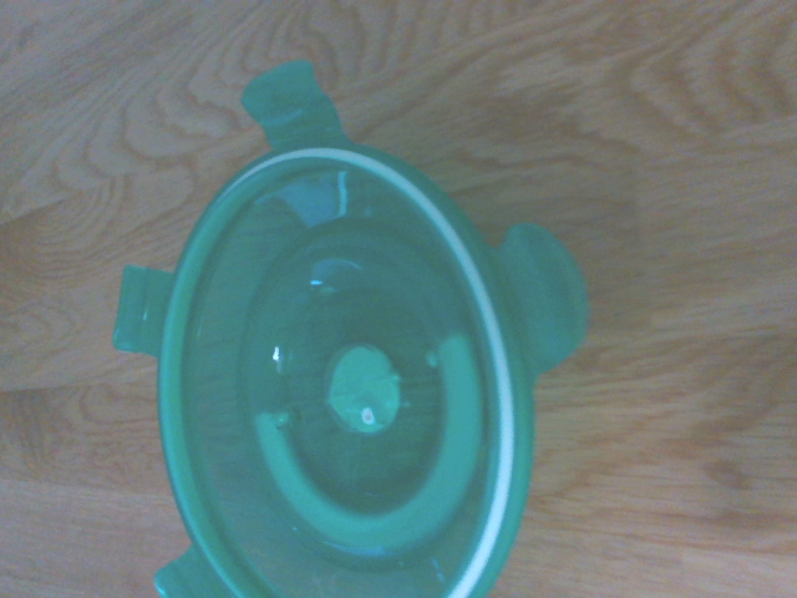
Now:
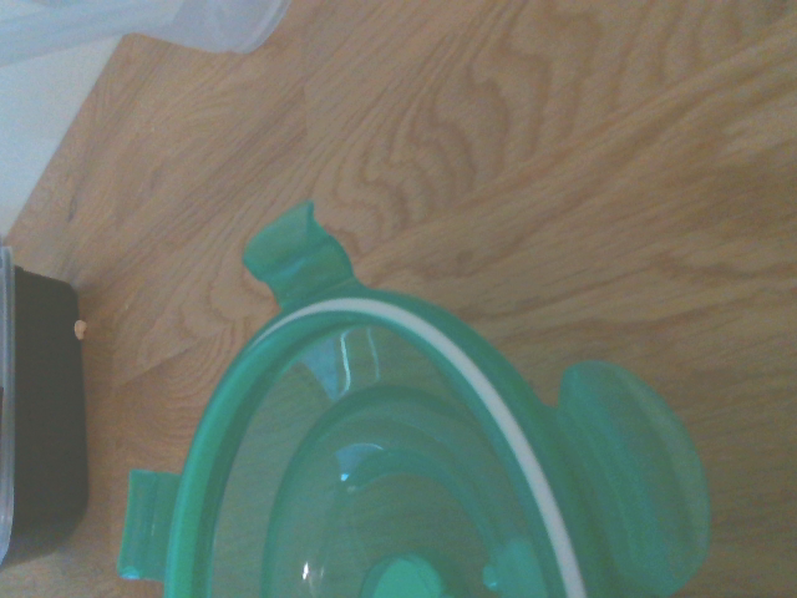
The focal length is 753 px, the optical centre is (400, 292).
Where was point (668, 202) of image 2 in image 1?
[464, 115]
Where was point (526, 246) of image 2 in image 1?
[371, 135]
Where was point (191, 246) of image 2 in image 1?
[66, 106]
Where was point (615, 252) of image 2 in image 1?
[430, 145]
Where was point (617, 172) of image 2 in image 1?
[435, 91]
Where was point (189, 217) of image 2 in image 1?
[64, 79]
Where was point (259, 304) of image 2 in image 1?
[141, 164]
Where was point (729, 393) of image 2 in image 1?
[486, 237]
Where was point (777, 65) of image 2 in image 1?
[534, 35]
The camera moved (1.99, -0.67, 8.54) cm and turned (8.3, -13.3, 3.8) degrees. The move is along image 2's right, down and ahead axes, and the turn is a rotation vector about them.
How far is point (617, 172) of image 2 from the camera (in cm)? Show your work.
In image 1: (435, 91)
Lens distortion: small
Corrected for the turn = (435, 91) rotated by (-8.3, 13.3, -3.8) degrees = (602, 192)
Disparity in y = 192 - 172 = 20 px
Pixels from centre = 192 - 292 = -100 px
Depth = (focal length * move down - pixels from centre * move ahead) / disparity = (753 * (-0.67) - (-100) * 8.54) / 20 = (-504.51 - (-854)) / 20 = 349.49 / 20 = 17.5 cm
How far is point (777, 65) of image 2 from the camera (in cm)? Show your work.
In image 1: (534, 35)
Lens distortion: small
Corrected for the turn = (534, 35) rotated by (-8.3, 13.3, -3.8) degrees = (701, 125)
Disparity in x = 701 - 777 = -76 px
Pixels from centre = 701 - 400 = 301 px
Depth = (focal length * move right - pixels from centre * move ahead) / disparity = (753 * 1.99 - 301 * 8.54) / (-76) = (1498.47 - 2570.54) / (-76) = -1072.07 / (-76) = 14.1 cm
